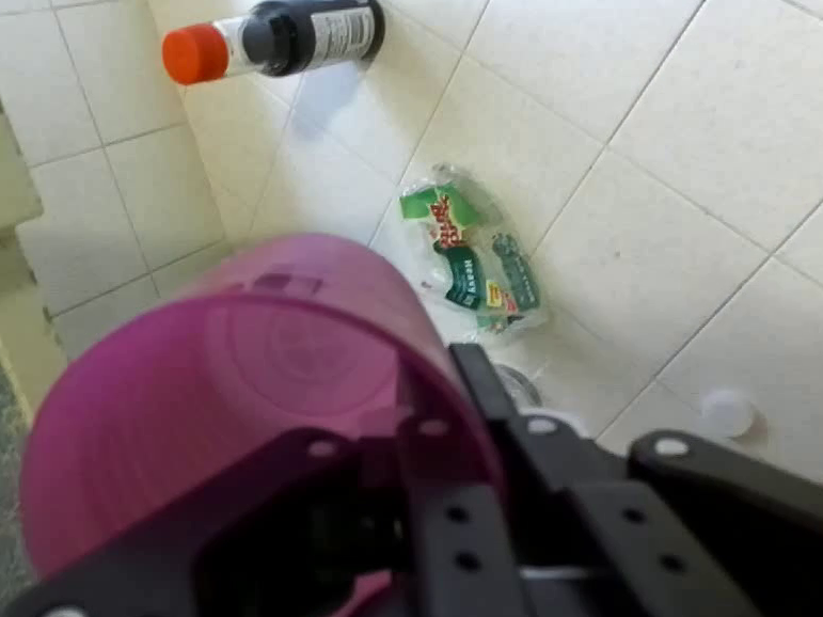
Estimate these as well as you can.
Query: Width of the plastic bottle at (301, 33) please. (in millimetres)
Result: Close to 43mm.
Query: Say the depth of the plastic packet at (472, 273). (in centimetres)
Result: It's 53.1cm away.
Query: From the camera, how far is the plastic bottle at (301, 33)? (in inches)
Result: The camera is 18.5in from the plastic bottle at (301, 33).
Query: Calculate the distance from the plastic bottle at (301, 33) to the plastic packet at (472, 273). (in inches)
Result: I'd say 7.6in.
